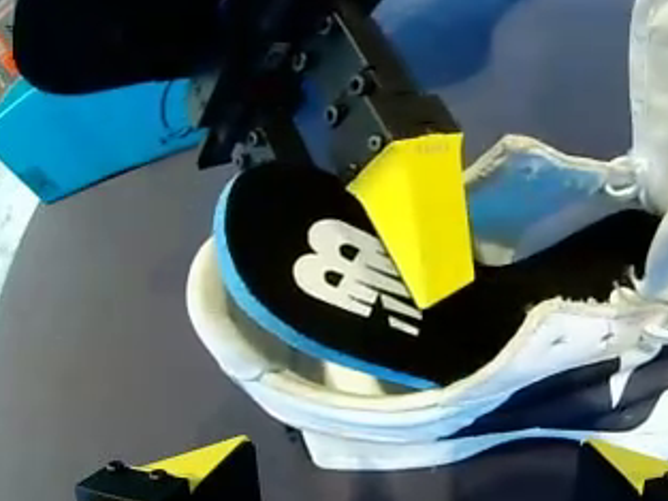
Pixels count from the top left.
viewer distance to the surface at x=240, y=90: 0.144 meters
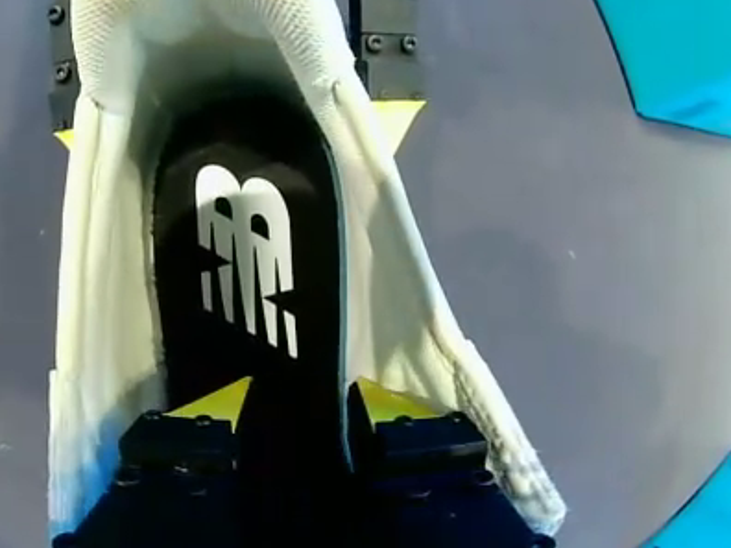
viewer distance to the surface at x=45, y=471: 0.127 meters
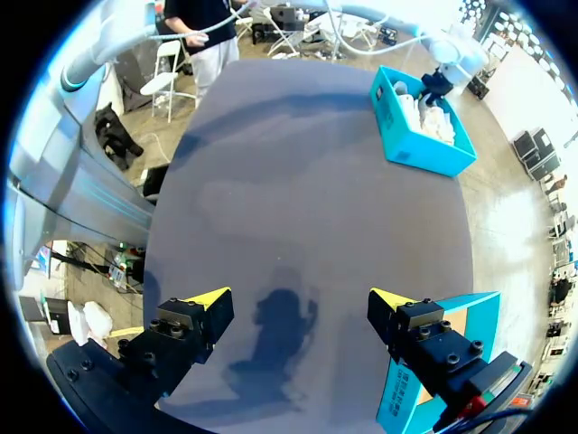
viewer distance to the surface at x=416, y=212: 0.461 meters
